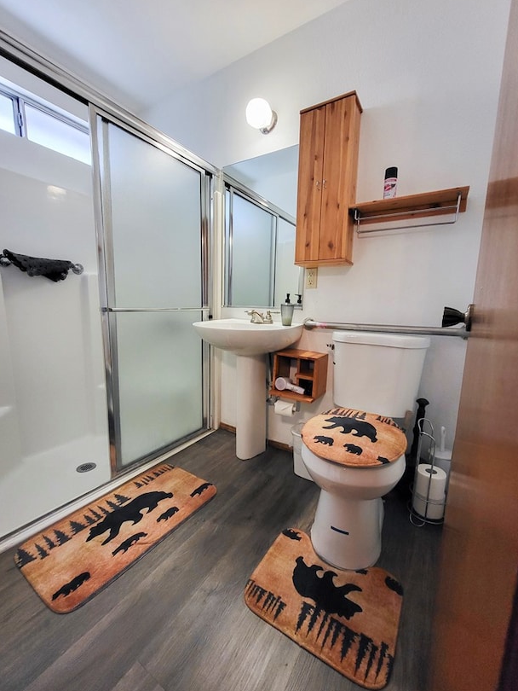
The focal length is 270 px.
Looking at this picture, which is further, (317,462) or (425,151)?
(425,151)

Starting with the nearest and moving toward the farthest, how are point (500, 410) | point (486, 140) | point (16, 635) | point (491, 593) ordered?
point (491, 593), point (500, 410), point (16, 635), point (486, 140)

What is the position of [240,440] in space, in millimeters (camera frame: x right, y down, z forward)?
(-115, 595, 1661)

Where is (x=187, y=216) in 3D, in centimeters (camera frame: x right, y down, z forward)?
(-46, -83, 170)

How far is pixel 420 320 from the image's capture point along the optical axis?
130 cm

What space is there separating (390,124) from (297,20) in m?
0.81

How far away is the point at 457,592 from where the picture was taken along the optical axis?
36cm

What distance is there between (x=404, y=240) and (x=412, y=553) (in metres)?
1.37

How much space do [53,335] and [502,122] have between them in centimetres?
220

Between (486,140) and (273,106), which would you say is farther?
(273,106)

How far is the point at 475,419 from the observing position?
0.40 m

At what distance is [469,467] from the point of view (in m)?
0.40

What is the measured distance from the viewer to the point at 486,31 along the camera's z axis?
1077 millimetres

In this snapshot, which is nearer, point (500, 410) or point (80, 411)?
point (500, 410)

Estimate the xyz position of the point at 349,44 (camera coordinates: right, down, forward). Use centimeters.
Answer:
(45, -150, 132)

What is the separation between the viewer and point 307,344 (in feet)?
5.28

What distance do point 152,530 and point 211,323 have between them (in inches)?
41.1

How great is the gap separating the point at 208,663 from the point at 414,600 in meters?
0.68

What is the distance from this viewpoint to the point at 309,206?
1392 mm

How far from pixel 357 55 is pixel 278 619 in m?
2.38

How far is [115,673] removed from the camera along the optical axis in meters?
0.71

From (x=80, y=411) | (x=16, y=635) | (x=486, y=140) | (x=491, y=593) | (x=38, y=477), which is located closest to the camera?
(x=491, y=593)

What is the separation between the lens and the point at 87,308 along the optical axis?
6.02ft
